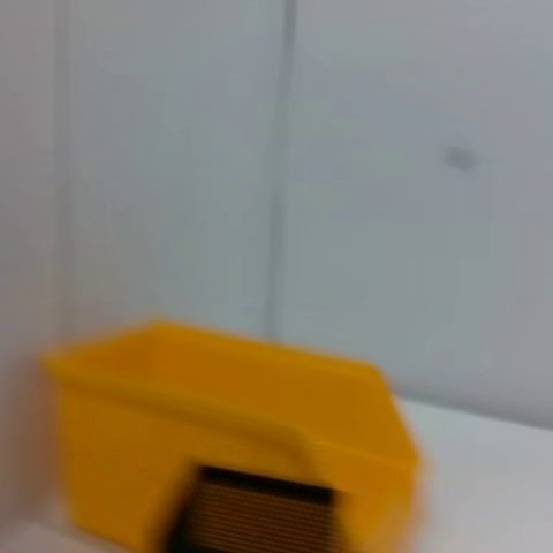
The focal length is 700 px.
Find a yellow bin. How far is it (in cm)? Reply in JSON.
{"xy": [157, 400], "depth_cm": 41.0}
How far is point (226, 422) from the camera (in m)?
0.388
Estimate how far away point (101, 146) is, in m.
0.536
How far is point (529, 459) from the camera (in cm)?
61.1
